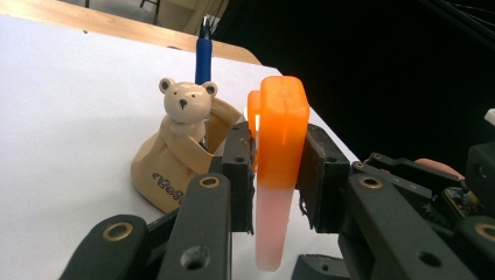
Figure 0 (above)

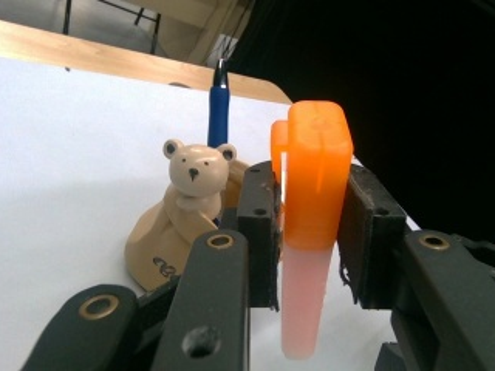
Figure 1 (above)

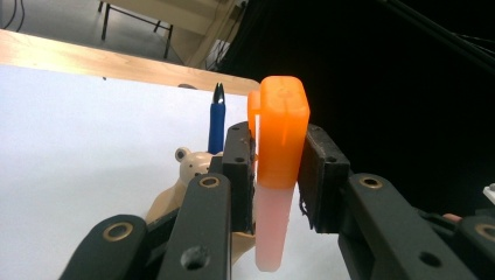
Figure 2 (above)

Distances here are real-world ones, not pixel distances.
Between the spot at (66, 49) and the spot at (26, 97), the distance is 14.7cm.
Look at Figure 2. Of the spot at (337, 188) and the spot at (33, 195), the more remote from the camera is the spot at (33, 195).
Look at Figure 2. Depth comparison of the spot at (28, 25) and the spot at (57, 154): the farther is the spot at (28, 25).
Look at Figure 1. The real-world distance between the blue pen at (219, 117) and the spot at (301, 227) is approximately 11.6cm.
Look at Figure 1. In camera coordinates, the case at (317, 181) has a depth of 8.5cm.
